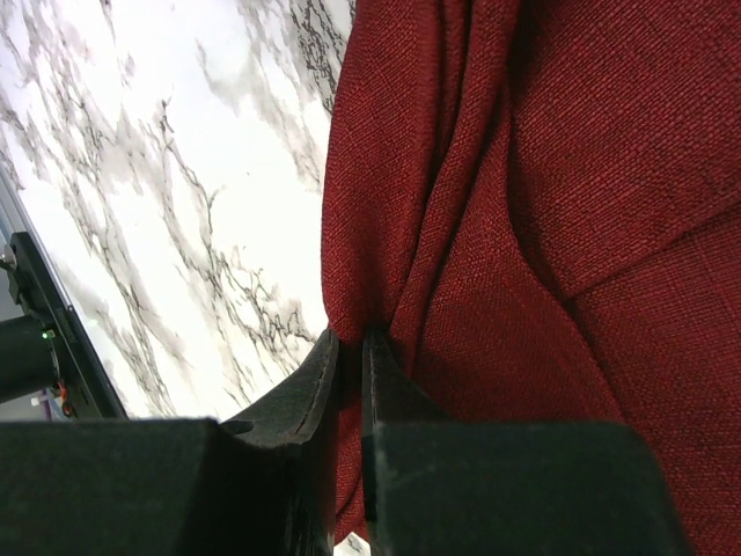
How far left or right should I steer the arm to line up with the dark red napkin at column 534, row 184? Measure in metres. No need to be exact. right: 0.04m
